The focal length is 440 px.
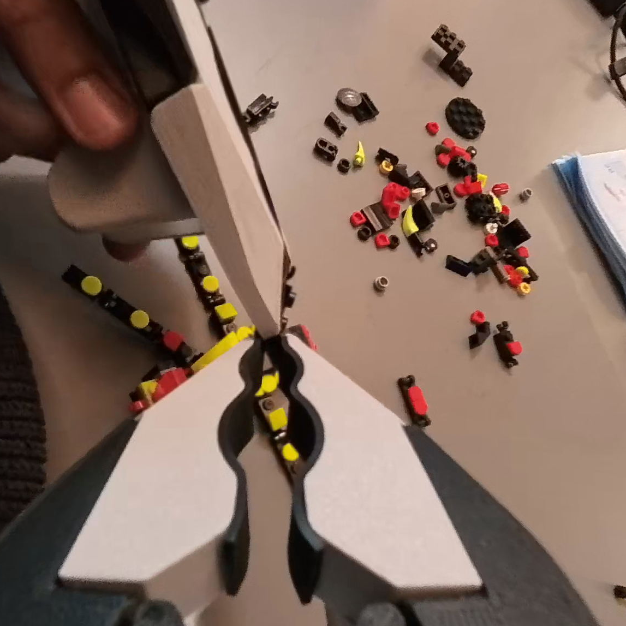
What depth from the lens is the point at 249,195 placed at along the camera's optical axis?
0.402ft

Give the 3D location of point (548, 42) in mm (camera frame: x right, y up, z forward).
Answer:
(198, 224, 442)

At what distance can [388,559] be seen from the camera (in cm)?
6.3

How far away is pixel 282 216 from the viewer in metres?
0.256

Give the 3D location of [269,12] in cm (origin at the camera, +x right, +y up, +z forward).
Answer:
(-3.1, 18.6, 31.3)

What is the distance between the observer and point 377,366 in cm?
24.3

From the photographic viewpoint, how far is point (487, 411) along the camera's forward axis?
0.860ft

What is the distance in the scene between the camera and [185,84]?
0.357ft

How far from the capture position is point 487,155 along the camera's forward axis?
35.1cm

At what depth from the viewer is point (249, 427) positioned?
10.7 cm

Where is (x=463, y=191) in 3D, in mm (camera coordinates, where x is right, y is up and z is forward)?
(97, 75, 320)

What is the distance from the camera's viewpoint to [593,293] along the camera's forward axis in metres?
0.342
